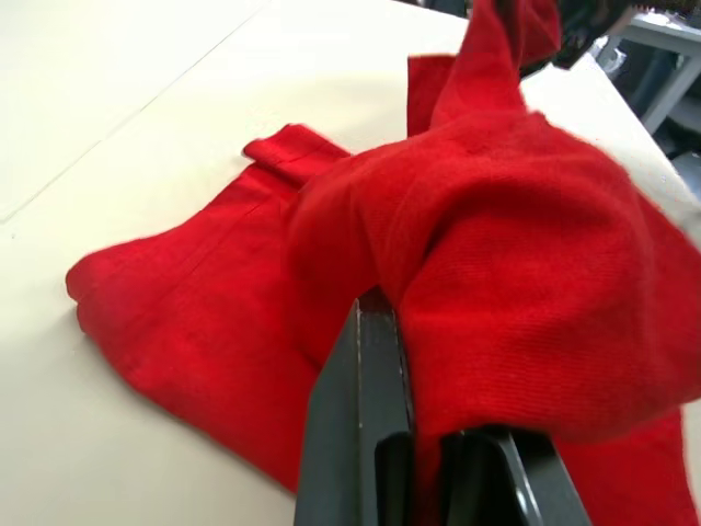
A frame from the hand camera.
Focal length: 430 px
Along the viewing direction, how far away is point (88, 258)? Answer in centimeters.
roughly 16.4 cm
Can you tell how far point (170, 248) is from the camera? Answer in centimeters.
roughly 17.7 cm
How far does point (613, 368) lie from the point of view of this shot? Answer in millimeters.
roughly 60 mm
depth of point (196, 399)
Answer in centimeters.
roughly 13.5 cm
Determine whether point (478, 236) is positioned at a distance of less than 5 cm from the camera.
no
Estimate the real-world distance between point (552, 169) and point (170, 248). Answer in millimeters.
roughly 151 mm
